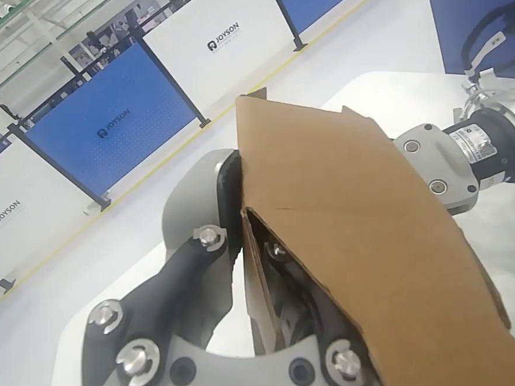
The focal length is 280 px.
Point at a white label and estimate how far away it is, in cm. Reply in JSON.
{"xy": [471, 138], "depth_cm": 20.6}
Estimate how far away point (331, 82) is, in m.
2.35
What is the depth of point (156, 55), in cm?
286.4
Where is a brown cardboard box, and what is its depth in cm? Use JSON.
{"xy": [388, 265], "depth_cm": 7.6}
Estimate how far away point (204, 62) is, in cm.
306.4
